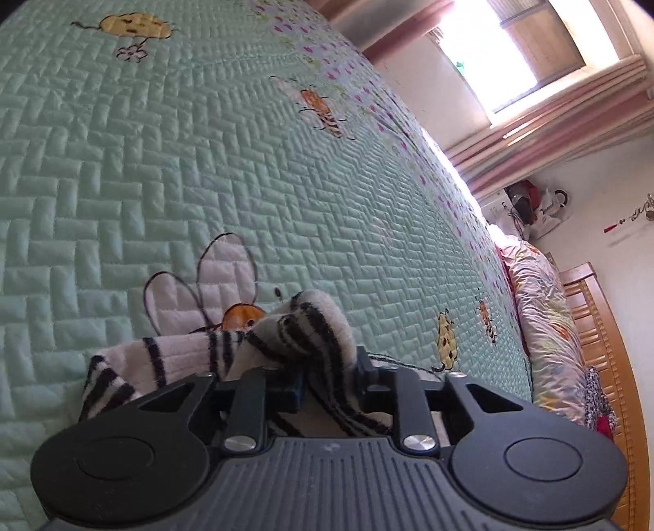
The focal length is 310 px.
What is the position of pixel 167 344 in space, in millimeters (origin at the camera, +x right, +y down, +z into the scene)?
(-84, 31, 141)

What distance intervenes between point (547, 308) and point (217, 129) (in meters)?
1.412

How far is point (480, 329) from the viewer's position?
24.01 inches

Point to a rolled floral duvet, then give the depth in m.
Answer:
(548, 327), 1.012 m

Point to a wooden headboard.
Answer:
(605, 347)

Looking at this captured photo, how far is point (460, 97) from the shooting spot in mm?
1763

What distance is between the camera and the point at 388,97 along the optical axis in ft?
3.123

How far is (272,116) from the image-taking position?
1.054 ft

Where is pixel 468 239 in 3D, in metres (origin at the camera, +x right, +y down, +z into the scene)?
(0.440, -0.140, 0.903)

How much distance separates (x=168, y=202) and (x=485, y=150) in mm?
2335

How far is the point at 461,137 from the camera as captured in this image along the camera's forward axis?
1970mm

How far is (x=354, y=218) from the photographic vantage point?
361 mm

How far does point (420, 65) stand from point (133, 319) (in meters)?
2.270

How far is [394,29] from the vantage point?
1.420 metres

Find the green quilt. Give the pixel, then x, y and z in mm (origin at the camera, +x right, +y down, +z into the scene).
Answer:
[204,163], at (-102, -97, 220)

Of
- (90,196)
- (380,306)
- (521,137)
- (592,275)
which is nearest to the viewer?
(90,196)

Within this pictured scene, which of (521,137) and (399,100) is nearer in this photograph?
(399,100)

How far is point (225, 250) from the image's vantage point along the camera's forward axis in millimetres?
207

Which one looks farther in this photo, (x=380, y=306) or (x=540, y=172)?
(x=540, y=172)

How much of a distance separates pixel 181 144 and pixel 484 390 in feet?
0.838
